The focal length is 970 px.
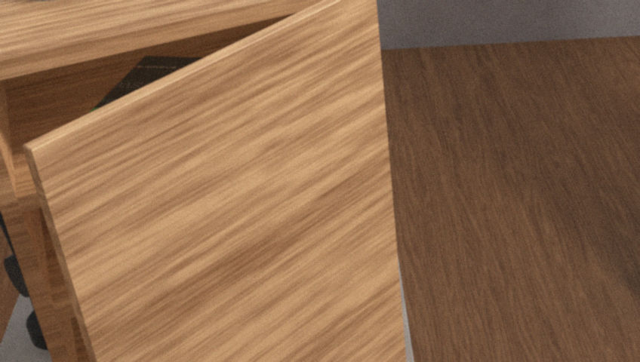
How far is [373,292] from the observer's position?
1071 mm

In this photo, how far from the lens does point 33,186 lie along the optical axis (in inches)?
36.73

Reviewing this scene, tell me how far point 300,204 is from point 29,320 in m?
0.634

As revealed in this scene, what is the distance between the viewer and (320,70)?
35.28 inches

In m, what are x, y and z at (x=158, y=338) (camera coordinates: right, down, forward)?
(-0.143, 0.139, 0.857)

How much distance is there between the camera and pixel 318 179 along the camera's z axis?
0.944 metres

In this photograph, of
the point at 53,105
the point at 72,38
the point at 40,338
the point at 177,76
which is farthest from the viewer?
the point at 40,338

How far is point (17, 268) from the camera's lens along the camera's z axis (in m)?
1.312

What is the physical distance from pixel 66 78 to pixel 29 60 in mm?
281

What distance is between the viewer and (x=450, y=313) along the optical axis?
277.0 centimetres

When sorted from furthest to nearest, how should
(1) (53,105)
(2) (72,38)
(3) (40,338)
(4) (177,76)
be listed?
(3) (40,338) → (1) (53,105) → (2) (72,38) → (4) (177,76)

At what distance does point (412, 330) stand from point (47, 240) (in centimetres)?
175.7

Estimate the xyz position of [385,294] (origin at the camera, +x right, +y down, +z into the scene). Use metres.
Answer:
(0.073, 0.127, 1.088)

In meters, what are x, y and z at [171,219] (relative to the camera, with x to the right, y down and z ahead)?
(-0.126, 0.032, 0.824)

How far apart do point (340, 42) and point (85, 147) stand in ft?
0.911

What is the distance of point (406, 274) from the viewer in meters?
2.940

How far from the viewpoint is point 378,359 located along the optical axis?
1.120 metres

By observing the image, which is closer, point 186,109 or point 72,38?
point 186,109

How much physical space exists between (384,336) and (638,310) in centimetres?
178.5

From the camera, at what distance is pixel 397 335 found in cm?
113.3

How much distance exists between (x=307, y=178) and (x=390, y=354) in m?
0.304

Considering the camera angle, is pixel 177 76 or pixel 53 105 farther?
pixel 53 105

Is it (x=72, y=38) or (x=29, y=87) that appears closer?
(x=72, y=38)
